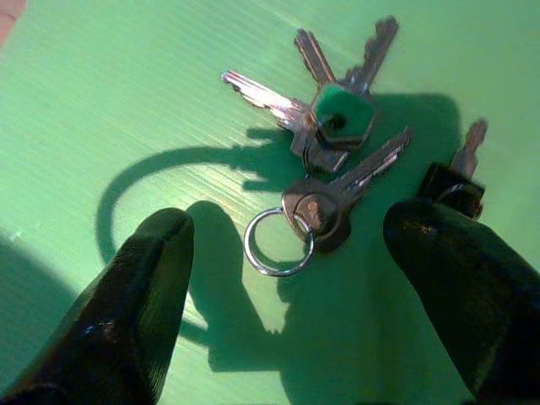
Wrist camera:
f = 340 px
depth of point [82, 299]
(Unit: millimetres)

roughly 63 millimetres

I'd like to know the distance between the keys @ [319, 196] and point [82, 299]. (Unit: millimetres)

roughly 69 millimetres

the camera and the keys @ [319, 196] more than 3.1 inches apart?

yes

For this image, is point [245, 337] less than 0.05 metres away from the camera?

no

